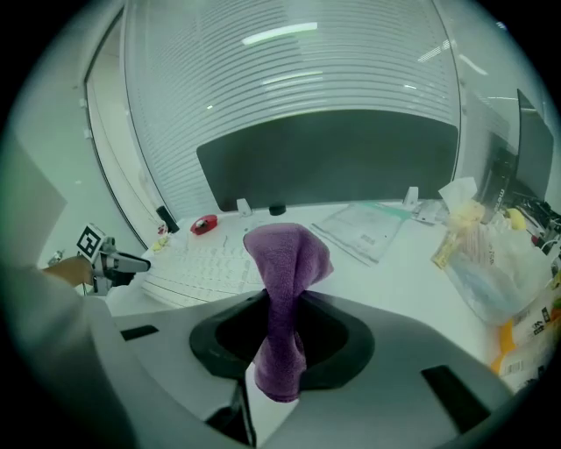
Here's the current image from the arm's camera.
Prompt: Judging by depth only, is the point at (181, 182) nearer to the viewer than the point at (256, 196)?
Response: no

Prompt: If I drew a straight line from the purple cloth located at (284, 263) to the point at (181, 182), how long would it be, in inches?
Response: 25.0

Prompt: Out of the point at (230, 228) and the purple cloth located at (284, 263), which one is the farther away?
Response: point at (230, 228)

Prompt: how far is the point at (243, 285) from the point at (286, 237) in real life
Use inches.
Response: 5.3

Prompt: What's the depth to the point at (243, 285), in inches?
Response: 7.6

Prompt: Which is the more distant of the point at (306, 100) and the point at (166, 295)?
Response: point at (306, 100)

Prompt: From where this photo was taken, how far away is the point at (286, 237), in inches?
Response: 4.4

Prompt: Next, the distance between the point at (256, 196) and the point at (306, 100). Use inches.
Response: 12.6

